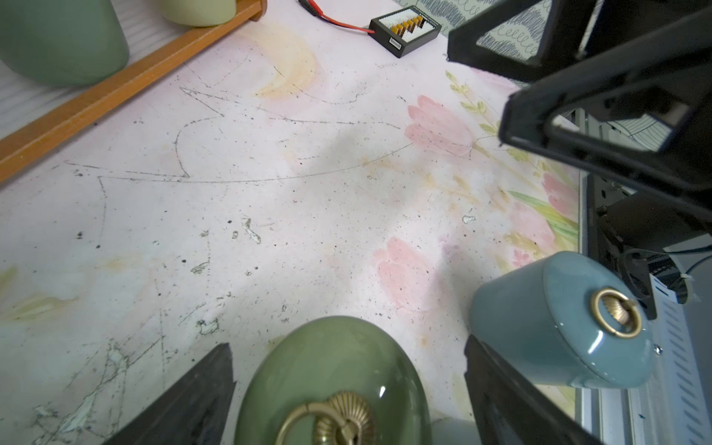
the green jar @ (63,40) sideways distance from gripper: left: 19.5cm
the light blue glossy ceramic canister @ (560,316) along-axis offset from the gripper tips: 4.2cm
the green jar @ (63,40) forward offset from the fingertips along the tool axis: 13.9cm
the light blue glossy ceramic canister @ (560,316) horizontal offset from tool tip: right: 12.1cm
